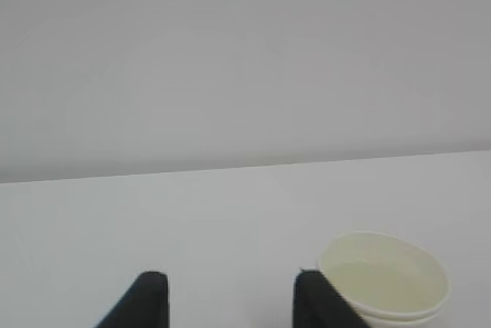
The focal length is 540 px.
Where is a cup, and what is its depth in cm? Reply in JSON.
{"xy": [386, 287], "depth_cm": 31.5}
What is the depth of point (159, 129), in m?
0.544
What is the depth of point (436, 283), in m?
0.302
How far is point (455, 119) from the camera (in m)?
0.642
